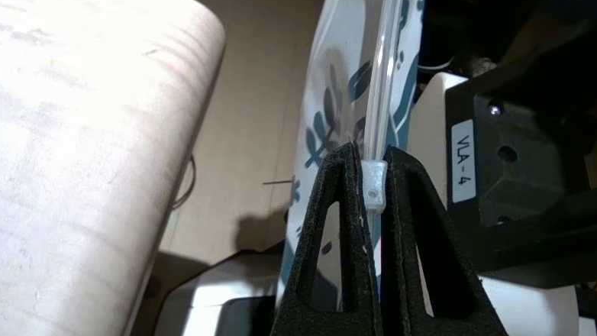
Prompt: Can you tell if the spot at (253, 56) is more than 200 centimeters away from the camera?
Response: no

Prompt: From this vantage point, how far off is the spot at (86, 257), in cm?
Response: approximately 29.0 centimeters

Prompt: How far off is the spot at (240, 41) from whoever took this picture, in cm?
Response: approximately 141.3 centimeters

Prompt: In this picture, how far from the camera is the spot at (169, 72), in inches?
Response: approximately 14.8 inches

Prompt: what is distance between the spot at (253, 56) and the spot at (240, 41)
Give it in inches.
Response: approximately 2.4 inches

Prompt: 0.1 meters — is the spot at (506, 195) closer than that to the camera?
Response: no

